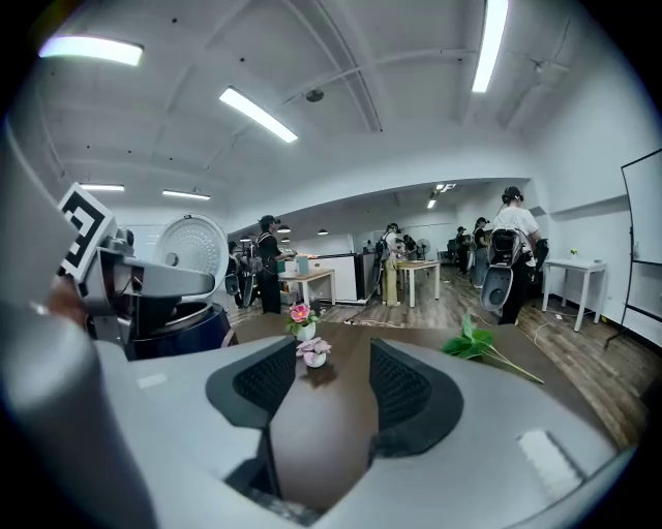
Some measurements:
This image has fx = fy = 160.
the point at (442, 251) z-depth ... 466 cm.
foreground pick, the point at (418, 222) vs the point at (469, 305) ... The point at (469, 305).
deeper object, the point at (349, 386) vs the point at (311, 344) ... The point at (311, 344).
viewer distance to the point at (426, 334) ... 47 cm.
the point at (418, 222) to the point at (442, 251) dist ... 127 cm.
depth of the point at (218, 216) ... 443 cm.
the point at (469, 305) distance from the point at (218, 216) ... 693 cm.
